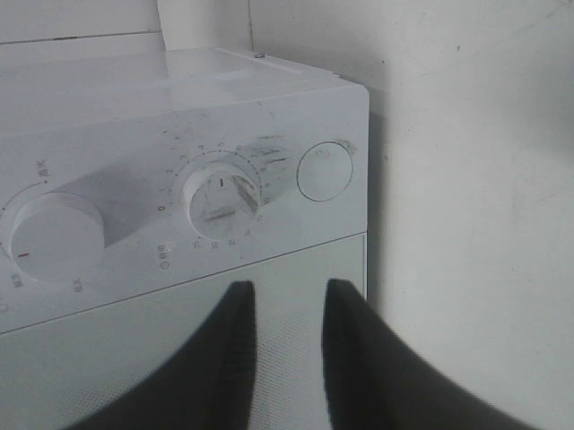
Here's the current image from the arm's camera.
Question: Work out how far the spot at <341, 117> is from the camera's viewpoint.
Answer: It's roughly 24.6cm from the lens.

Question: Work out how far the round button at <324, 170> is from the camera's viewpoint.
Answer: It's roughly 25.3cm from the lens.

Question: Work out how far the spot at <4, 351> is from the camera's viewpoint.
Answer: It's roughly 21.8cm from the lens.

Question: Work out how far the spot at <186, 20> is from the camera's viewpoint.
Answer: It's roughly 71.1cm from the lens.

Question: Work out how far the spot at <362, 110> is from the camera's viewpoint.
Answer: It's roughly 25.0cm from the lens.

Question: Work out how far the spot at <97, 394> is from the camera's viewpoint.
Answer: It's roughly 24.7cm from the lens.

